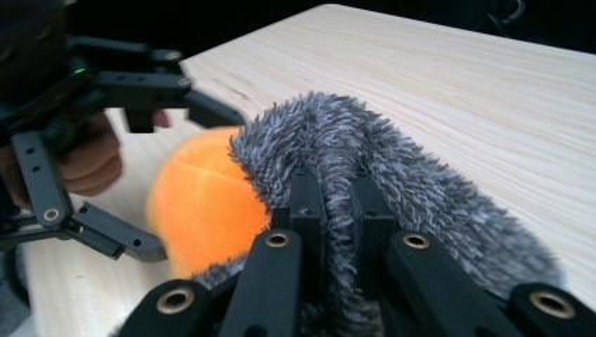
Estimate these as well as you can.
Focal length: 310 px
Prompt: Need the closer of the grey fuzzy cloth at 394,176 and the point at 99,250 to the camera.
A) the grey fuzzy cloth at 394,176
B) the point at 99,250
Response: A)

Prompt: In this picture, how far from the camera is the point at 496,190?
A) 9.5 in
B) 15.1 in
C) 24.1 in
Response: A)

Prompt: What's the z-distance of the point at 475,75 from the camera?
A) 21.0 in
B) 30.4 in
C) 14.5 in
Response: C)

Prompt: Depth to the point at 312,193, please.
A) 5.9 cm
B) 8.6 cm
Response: B)

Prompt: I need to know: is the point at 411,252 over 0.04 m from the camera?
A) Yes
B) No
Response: A)

